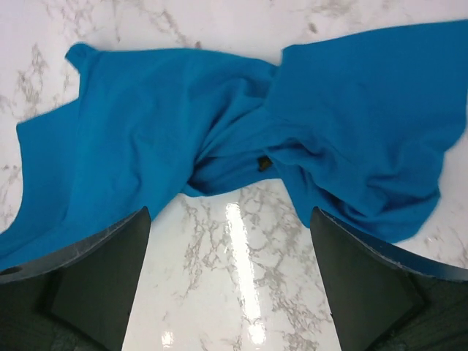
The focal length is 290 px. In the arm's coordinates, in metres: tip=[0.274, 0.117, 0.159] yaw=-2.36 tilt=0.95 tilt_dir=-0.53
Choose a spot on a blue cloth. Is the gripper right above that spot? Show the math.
Blue cloth: at (358, 116)
Where the gripper would land: (281, 201)
Gap right in the picture ≈ 0.075 m
Gap up in the picture ≈ 0.079 m
Picture right, in the arm's axes = (cos(yaw), sin(yaw)) = (cos(-2.36), sin(-2.36)) = (-0.710, -0.704)
Picture up, in the arm's axes = (-sin(yaw), cos(yaw)) = (0.704, -0.710)
Move = gap right · picture right + gap up · picture up = 0.075 · (-0.710, -0.704) + 0.079 · (0.704, -0.710) = (0.002, -0.109) m
New position = tip + move = (0.274, 0.117) + (0.002, -0.109) = (0.276, 0.008) m
Distance to move = √(0.002² + (-0.109)²) = 0.109 m
Lined up (within 0.02 m)? 0.109 ≥ 0.02, so no
